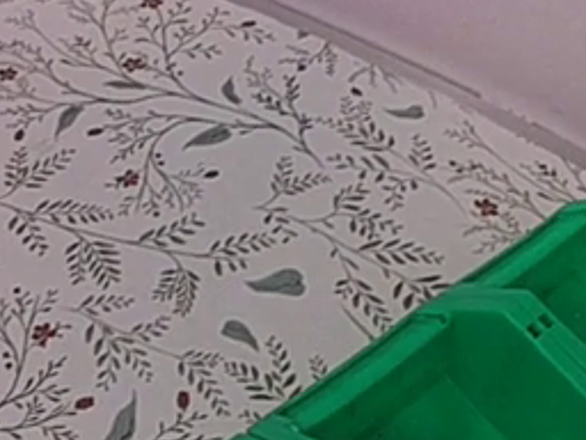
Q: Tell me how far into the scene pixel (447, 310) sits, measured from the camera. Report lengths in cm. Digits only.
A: 36.5
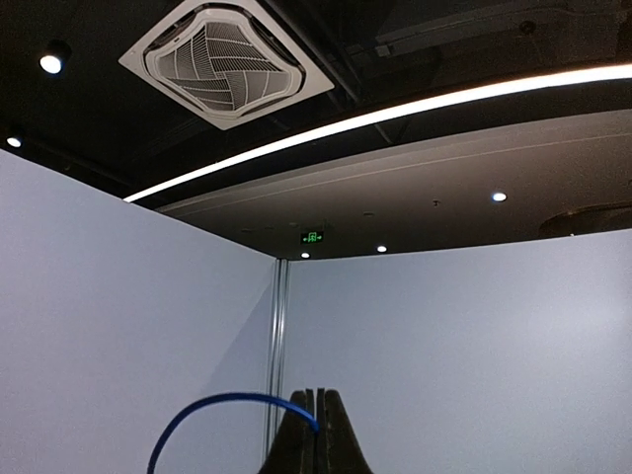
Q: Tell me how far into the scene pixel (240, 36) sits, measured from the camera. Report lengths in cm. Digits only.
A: 148.9
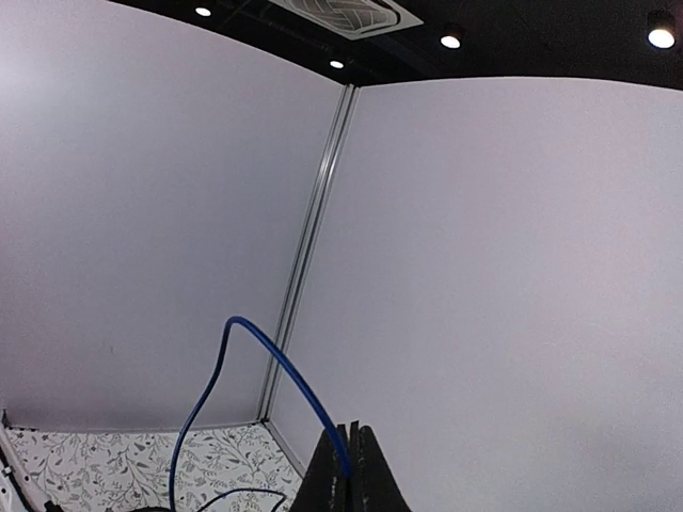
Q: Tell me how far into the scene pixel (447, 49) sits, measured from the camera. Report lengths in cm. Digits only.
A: 318.2
